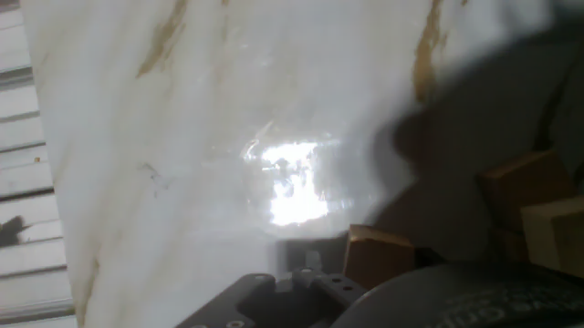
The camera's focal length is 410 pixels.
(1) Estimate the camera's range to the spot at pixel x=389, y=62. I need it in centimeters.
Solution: Depth: 22.3 cm.
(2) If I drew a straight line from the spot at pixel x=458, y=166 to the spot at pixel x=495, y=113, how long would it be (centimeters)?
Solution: Approximately 3.4 cm.
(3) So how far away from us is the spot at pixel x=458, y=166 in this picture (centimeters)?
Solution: Roughly 22.1 cm from the viewpoint.
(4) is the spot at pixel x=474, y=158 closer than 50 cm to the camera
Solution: yes
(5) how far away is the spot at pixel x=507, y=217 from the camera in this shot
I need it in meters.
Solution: It's about 0.198 m away.
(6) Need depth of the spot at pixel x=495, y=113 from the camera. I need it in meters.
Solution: Approximately 0.219 m.
